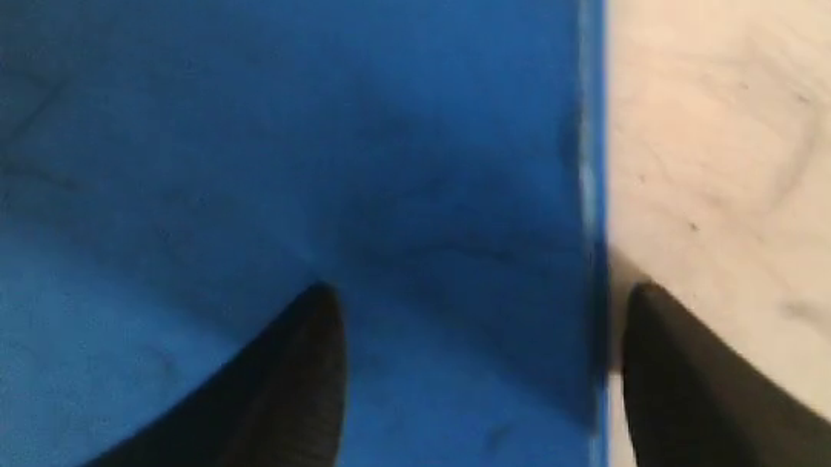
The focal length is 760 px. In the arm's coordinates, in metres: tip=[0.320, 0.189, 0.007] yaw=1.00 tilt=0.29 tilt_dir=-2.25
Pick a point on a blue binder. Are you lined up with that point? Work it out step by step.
Blue binder: at (383, 231)
Spot straight below the gripper: (486, 335)
Gap right in the image: about -0.017 m
Gap up in the image: about 0.016 m
Image right, in the arm's axes = (cos(yaw), sin(yaw)) = (cos(1.00), sin(1.00)) = (0.540, 0.841)
Image up, in the arm's axes = (-sin(yaw), cos(yaw)) = (-0.841, 0.540)
Move = gap right * image right + gap up * image up = -0.017 * (0.540, 0.841) + 0.016 * (-0.841, 0.540) = (-0.023, -0.006) m
Target = tip + move = (0.320, 0.189) + (-0.023, -0.006) = (0.297, 0.183) m
Length of the move = sqrt((-0.023)^2 + (-0.006)^2) = 0.024 m
Lined up (within 0.02 m)? 0.024 >= 0.02, so no
